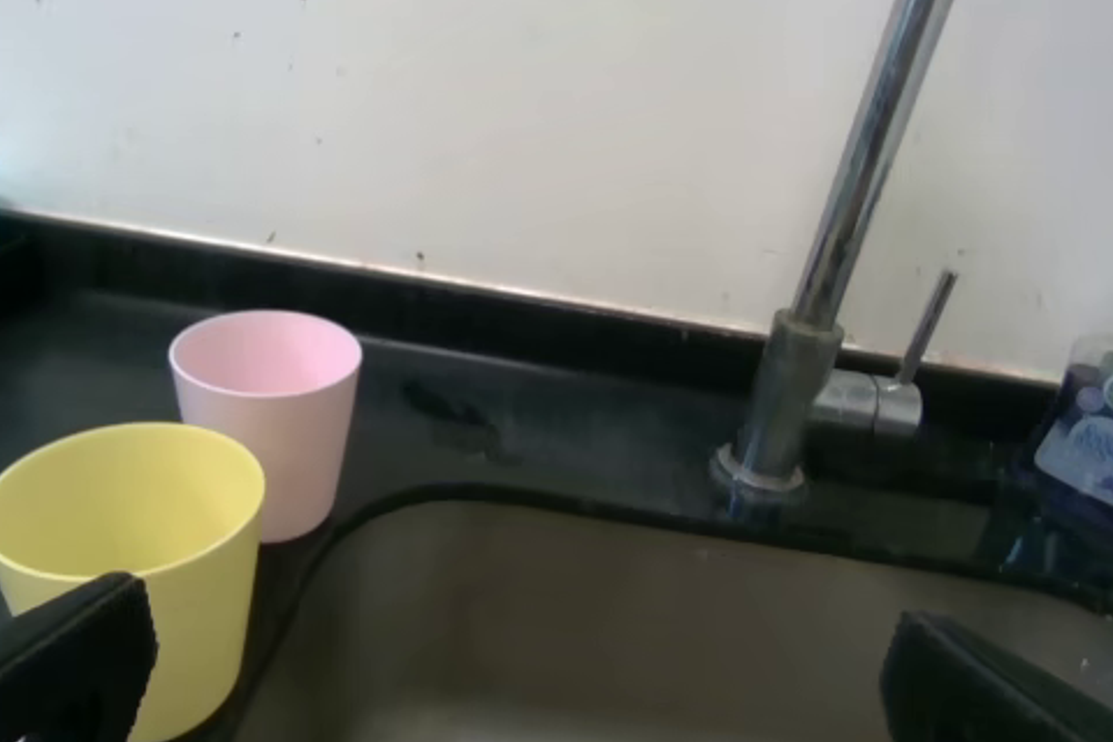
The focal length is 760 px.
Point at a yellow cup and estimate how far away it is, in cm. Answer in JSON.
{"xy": [133, 499], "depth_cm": 26.3}
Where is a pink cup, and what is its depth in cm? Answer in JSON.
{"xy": [267, 362], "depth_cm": 34.4}
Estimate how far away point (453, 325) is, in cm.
50.0
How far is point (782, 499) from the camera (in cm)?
41.5
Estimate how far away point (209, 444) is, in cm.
26.4
